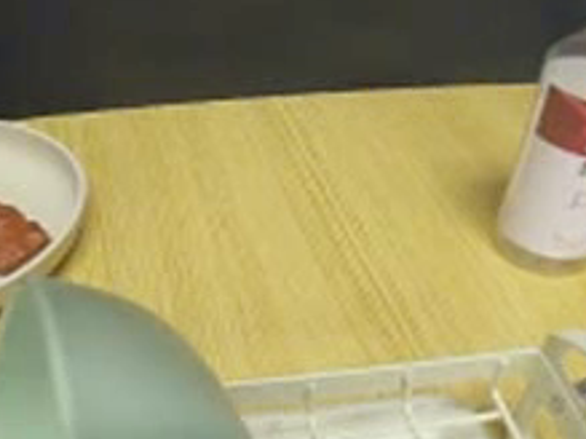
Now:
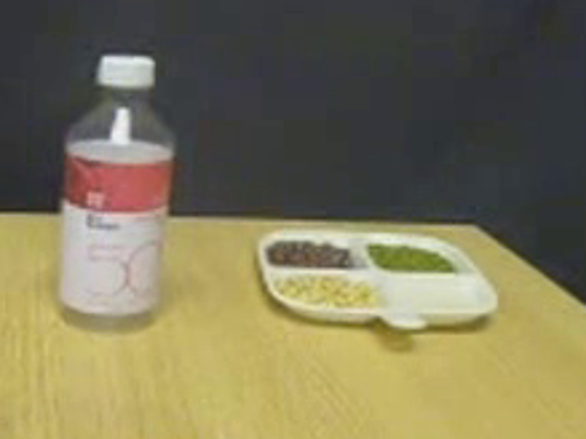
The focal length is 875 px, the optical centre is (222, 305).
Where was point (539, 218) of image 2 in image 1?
out of view
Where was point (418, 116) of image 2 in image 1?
out of view
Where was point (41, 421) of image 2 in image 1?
hidden
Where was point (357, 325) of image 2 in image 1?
out of view
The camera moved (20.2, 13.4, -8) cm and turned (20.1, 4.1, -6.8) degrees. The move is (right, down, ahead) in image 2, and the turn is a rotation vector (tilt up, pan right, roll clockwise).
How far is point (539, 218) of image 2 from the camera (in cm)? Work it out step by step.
Match in image 1: out of view, so can't triangulate
Estimated depth ≈ 79.4 cm
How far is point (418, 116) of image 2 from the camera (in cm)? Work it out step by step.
Match in image 1: out of view, so can't triangulate
Estimated depth ≈ 73.9 cm
